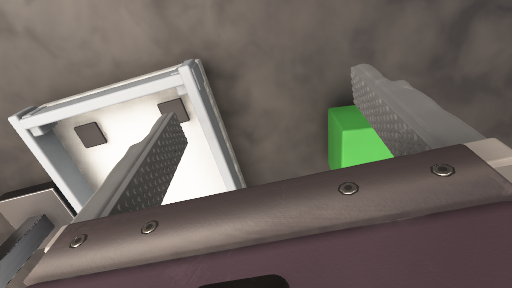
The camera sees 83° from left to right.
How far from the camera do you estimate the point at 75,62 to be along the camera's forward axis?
9.64 inches

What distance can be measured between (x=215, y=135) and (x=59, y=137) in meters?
0.150

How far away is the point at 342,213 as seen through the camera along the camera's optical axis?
62 millimetres

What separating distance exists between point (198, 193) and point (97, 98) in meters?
0.130

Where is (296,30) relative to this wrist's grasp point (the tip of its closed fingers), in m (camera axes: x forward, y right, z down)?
(0.050, 0.028, -0.068)

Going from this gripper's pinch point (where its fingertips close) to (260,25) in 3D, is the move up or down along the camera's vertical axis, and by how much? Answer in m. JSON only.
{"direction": "up", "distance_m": 0.071}

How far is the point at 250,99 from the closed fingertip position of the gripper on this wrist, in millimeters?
79

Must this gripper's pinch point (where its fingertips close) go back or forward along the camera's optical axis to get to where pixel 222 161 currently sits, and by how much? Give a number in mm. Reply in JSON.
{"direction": "forward", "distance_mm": 58}

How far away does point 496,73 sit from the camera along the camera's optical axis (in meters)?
0.252

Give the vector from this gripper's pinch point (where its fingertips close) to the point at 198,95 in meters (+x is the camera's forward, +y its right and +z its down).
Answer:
(0.031, -0.047, -0.013)

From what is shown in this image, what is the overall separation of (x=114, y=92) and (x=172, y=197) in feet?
0.412

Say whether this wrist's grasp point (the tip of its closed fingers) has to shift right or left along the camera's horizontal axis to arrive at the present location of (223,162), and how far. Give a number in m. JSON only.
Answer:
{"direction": "left", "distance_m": 0.032}

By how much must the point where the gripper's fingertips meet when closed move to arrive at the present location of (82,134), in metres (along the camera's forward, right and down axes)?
(0.075, -0.159, 0.015)

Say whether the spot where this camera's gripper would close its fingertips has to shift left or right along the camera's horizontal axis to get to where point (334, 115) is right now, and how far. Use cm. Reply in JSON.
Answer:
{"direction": "right", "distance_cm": 6.2}

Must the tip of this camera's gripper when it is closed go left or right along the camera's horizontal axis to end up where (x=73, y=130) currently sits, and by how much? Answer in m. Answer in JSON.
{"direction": "left", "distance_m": 0.168}

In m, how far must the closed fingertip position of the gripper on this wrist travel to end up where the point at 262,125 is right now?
0.089

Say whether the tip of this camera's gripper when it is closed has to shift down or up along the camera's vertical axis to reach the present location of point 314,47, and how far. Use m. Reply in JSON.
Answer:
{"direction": "up", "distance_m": 0.057}

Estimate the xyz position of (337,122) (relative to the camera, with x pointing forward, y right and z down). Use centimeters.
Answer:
(23.7, 6.6, -1.7)

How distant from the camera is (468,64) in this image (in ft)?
0.813

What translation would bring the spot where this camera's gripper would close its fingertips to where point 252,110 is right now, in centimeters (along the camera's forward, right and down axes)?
(8.2, -0.8, -0.8)
